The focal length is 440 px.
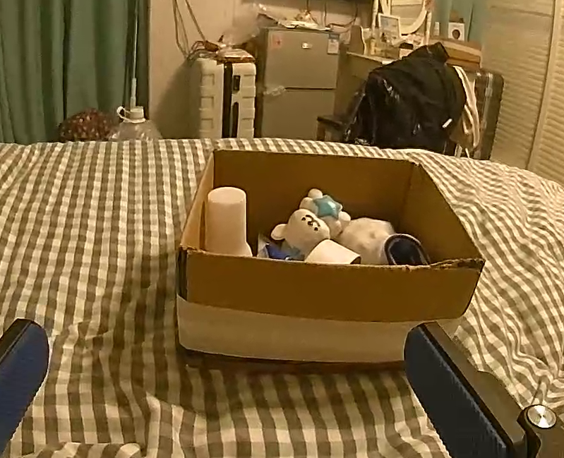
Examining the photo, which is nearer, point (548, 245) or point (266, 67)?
point (548, 245)

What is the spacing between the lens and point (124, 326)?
0.353 m

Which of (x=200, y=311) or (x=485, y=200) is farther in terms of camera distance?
(x=485, y=200)

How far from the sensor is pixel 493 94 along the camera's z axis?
2448 mm

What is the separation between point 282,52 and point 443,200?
1.809 meters

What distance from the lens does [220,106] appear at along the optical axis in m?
1.952

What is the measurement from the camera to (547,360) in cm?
37.0

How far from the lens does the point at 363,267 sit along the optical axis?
10.69 inches

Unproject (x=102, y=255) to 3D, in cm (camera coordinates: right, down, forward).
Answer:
(-18.3, 2.9, 42.0)

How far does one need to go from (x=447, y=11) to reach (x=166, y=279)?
281.4 cm

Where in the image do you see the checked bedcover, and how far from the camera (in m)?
(100, 253), 0.419 m

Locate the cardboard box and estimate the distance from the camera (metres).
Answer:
[327, 286], 0.277 metres

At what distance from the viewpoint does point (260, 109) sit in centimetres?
206.8

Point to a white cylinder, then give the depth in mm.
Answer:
[226, 221], 359 mm

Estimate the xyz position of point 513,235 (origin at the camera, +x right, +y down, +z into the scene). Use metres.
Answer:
(0.310, 0.013, 0.522)

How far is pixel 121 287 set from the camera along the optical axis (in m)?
0.391

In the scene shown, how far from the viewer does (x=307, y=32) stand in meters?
1.987

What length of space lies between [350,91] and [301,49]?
39.5 centimetres

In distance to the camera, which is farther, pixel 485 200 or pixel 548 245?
pixel 485 200

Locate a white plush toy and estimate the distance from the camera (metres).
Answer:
[308, 225], 0.406 metres

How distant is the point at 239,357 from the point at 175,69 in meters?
2.175
